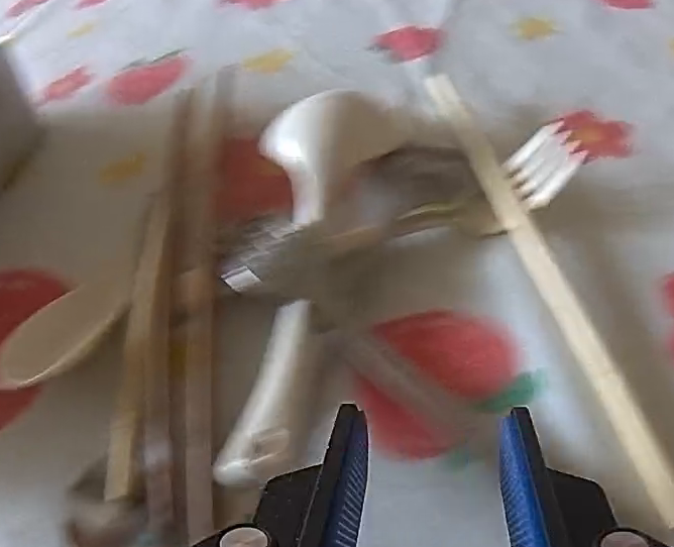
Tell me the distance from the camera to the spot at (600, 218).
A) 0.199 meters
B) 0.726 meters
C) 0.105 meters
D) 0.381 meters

A

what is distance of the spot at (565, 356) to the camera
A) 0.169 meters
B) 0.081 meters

A

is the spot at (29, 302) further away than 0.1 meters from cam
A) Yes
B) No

A

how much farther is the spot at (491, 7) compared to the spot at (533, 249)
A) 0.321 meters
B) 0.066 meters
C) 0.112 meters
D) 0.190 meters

C

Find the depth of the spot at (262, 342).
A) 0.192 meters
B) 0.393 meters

A

